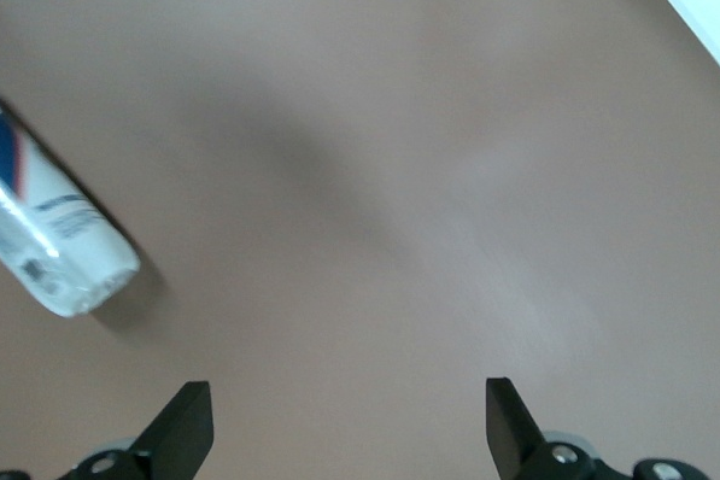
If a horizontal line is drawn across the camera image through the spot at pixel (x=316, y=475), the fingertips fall above it.
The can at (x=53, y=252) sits 340 mm from the camera.
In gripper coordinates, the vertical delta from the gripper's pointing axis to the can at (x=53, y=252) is 13 mm up.
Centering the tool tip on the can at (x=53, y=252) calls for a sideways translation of 228 mm left.
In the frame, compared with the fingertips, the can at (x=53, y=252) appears higher.
